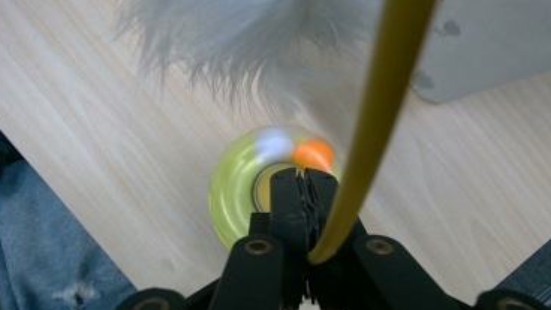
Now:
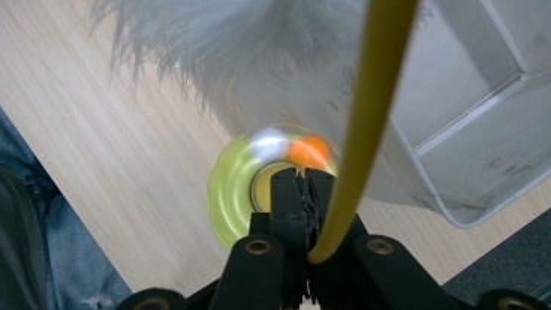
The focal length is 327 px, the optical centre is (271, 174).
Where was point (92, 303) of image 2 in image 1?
[67, 296]
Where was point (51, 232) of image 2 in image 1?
[0, 201]
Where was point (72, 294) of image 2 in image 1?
[38, 286]
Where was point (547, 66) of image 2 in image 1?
out of view
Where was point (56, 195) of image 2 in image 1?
[15, 161]
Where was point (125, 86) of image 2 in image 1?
out of view
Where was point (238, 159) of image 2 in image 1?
moved
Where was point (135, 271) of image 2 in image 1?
[125, 244]
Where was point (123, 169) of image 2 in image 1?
[94, 96]
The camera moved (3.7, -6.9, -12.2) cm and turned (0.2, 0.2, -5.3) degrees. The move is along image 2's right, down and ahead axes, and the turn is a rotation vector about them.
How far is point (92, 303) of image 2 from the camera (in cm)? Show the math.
Match in image 1: (67, 296)
Lens distortion: small
Without the rotation = (67, 296) rotated by (-0.2, -0.2, 5.3) degrees = (55, 278)
Disparity in x = 55 - 92 = -37 px
Pixels from centre = 55 - 271 = -216 px
Depth = (focal length * move right - pixels from centre * move ahead) / disparity = (327 * 3.7 - (-216) * (-12.2)) / (-37) = (1209.9 - 2635.2) / (-37) = -1425.3 / (-37) = 38.5 cm
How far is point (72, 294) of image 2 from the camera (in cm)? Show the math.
Match in image 1: (38, 286)
Lens distortion: small
Without the rotation = (38, 286) rotated by (-0.2, -0.2, 5.3) degrees = (27, 265)
Disparity in x = 27 - 72 = -45 px
Pixels from centre = 27 - 271 = -244 px
Depth = (focal length * move right - pixels from centre * move ahead) / disparity = (327 * 3.7 - (-244) * (-12.2)) / (-45) = (1209.9 - 2976.8) / (-45) = -1766.9 / (-45) = 39.3 cm
